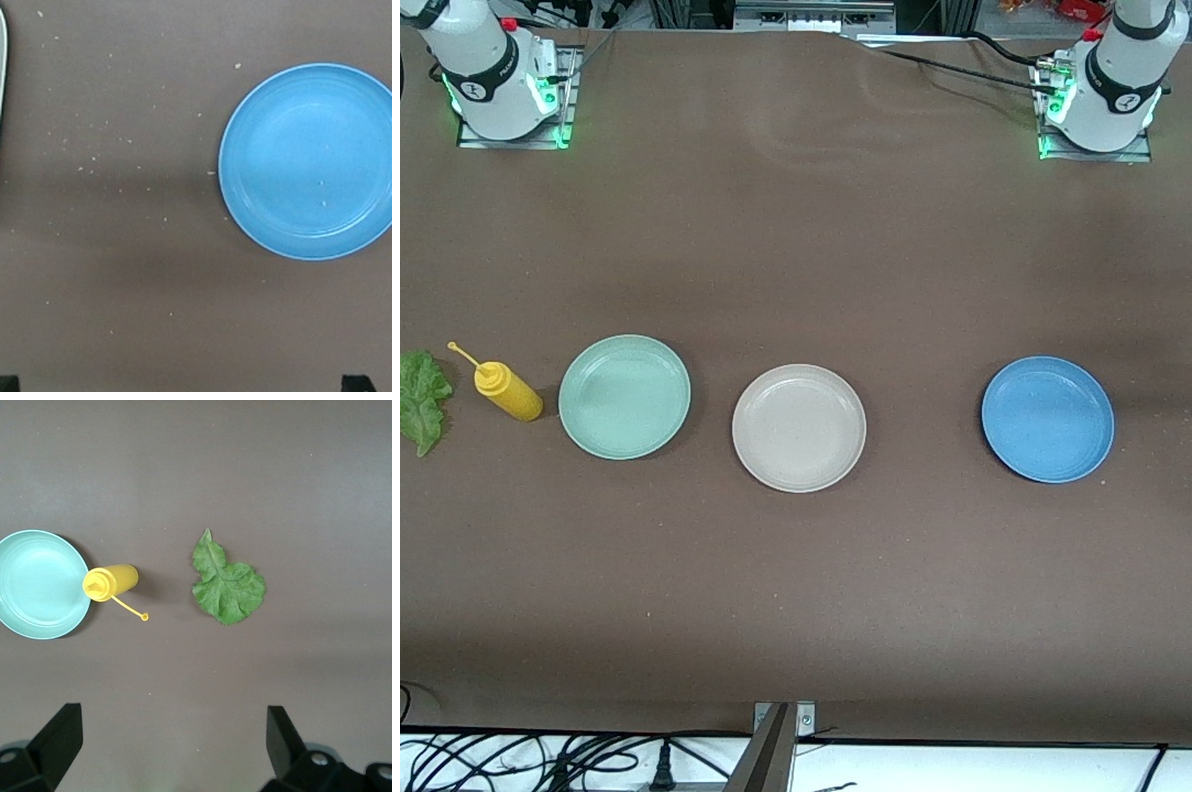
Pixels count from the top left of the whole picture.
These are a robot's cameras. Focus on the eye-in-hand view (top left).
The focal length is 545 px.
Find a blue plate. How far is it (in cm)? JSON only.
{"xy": [316, 162], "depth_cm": 55.3}
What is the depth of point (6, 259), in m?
0.569
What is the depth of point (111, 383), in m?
0.604
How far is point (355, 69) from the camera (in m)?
0.520
